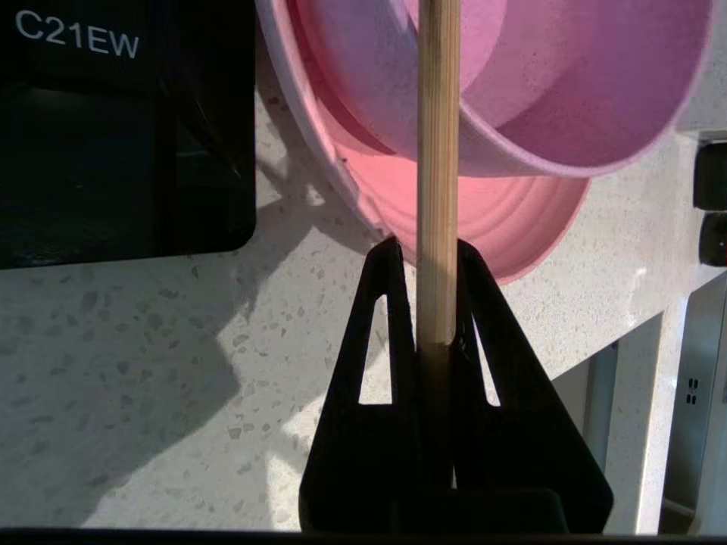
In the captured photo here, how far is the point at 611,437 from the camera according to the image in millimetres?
516

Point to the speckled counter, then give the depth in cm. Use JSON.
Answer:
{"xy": [117, 378], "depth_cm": 11.9}

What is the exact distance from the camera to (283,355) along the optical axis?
153mm

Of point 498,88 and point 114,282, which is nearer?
point 114,282

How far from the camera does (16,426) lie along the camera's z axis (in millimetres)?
106

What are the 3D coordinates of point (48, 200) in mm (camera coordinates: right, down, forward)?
(-63, -15, 100)

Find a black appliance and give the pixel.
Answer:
(70,129)

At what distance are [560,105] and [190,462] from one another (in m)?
0.172

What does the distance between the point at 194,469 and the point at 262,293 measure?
0.172 ft

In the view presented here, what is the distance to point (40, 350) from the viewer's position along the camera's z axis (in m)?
0.107

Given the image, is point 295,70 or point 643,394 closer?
point 295,70

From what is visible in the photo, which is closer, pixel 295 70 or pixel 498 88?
pixel 295 70

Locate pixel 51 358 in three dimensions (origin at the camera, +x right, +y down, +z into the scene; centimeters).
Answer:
(-6.9, 1.9, 10.9)

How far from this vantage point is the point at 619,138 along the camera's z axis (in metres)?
0.155

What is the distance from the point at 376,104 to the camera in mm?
128

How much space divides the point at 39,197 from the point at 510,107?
160 mm

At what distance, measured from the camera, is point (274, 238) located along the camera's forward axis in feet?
0.478

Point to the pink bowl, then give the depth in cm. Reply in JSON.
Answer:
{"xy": [556, 91], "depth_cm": 18.4}

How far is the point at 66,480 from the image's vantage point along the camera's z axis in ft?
0.373

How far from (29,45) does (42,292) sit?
0.049 metres
